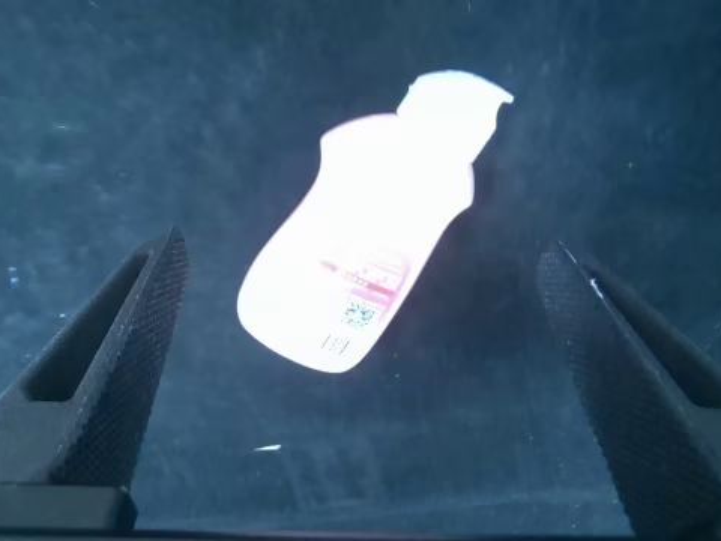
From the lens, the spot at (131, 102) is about sixteen centimetres away.
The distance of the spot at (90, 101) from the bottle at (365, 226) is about eleven centimetres.
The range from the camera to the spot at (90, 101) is sixteen centimetres.
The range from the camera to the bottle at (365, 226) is fifteen centimetres.
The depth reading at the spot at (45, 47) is fifteen centimetres.
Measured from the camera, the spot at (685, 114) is sixteen centimetres away.
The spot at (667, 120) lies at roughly sixteen centimetres from the camera.
